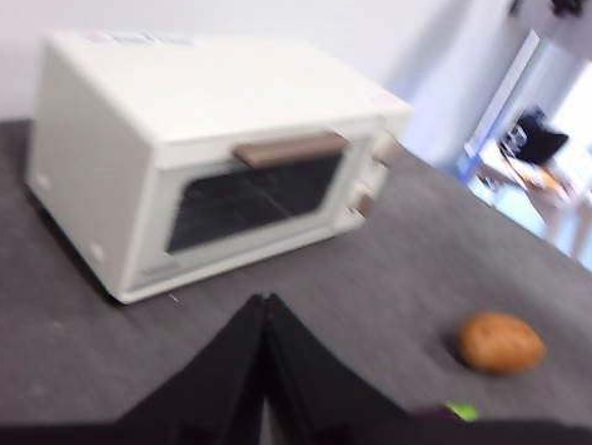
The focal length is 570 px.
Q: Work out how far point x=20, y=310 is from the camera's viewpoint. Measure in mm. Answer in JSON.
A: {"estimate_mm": 507}
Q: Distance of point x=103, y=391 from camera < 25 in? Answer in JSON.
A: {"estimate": true}
